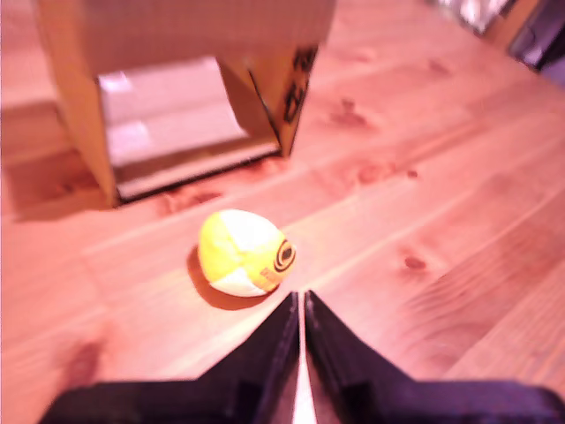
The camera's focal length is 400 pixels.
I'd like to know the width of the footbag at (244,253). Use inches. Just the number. 2.2
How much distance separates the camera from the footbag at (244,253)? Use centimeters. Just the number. 21.9
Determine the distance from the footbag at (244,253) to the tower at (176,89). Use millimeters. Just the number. 159
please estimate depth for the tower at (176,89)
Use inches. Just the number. 12.1
